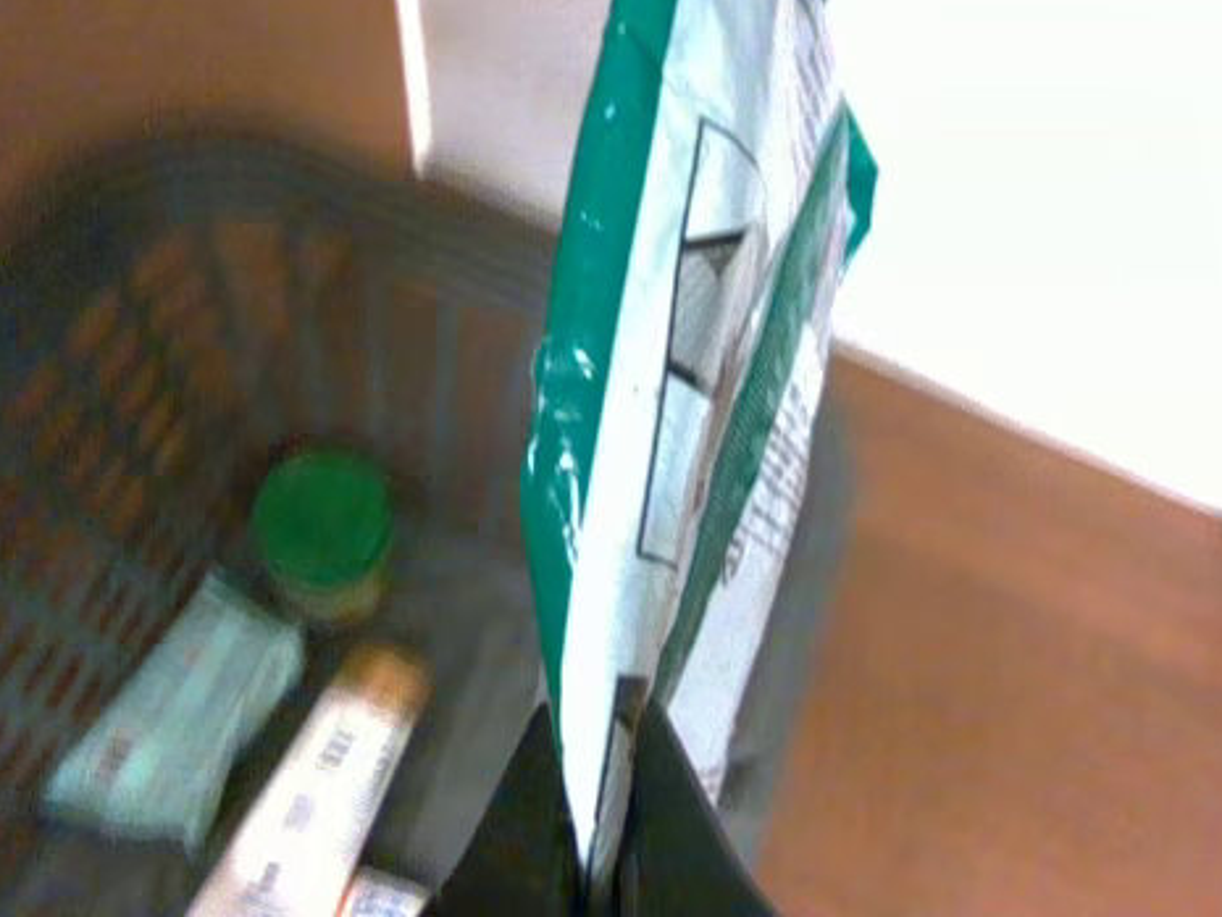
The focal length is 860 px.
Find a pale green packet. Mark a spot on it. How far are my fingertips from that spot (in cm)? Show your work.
Where the fingertips would meet: at (598, 747), depth ≈ 9.5 cm
Pale green packet: at (135, 786), depth ≈ 40.1 cm
Ahead = object depth − fingertip depth = 40.1 − 9.5 = 30.6 cm
Right of the fingertips ≈ -22.2 cm
Down from the fingertips ≈ 12.8 cm
Distance = √(ahead² + right² + down²) = √(30.6² + (-22.2)² + 12.8²) = 39.9 cm
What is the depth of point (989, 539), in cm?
62.1
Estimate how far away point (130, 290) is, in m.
0.327
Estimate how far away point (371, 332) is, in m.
0.382
